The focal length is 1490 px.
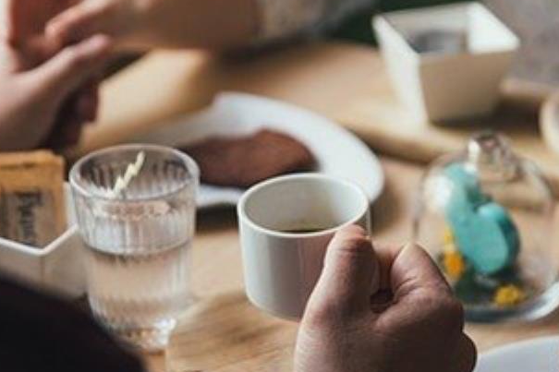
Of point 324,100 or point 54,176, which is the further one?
point 324,100

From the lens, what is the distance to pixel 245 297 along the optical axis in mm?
1181

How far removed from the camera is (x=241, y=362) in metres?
1.10

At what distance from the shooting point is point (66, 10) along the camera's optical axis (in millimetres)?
1572

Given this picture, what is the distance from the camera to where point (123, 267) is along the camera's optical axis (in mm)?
1167

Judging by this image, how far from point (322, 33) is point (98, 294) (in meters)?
0.74

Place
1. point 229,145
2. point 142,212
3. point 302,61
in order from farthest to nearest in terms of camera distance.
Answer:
point 302,61
point 229,145
point 142,212

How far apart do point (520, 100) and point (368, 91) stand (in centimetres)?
16

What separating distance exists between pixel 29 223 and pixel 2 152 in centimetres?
18

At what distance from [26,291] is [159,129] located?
743 millimetres

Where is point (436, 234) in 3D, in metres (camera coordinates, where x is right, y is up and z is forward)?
(0.14, -0.04, 1.31)

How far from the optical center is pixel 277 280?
108 cm

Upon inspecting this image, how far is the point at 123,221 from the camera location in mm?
1162

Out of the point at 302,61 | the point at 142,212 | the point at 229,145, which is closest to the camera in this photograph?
the point at 142,212

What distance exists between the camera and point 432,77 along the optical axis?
57.9 inches

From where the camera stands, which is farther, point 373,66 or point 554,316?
point 373,66

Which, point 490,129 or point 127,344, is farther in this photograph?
point 490,129

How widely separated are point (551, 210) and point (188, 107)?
43cm

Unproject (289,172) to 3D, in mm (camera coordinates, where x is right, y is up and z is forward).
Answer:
(9, 13, 1367)

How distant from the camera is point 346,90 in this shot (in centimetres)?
159

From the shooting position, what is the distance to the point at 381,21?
5.07 feet

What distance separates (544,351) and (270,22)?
637mm

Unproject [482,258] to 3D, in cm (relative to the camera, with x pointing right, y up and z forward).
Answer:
(17, -6, 125)
